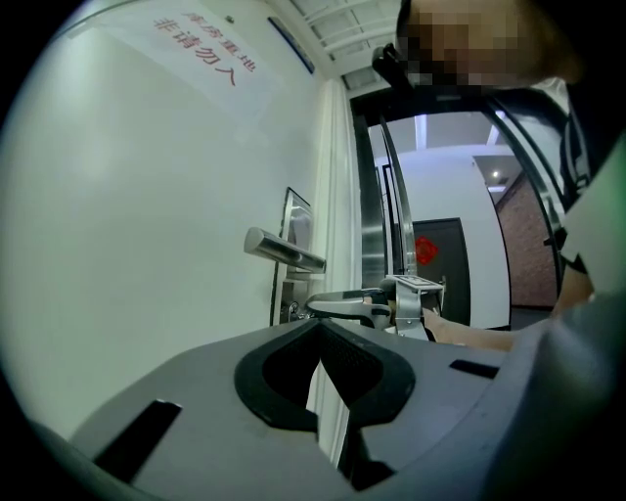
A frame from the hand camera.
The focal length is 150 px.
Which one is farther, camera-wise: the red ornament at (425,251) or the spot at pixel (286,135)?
red ornament at (425,251)
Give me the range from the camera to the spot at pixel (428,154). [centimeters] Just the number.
293.7
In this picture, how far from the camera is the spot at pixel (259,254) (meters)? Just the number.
0.115
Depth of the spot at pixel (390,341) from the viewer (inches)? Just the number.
2.8
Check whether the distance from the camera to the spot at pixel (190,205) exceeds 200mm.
no
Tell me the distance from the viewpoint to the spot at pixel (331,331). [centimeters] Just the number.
8.9
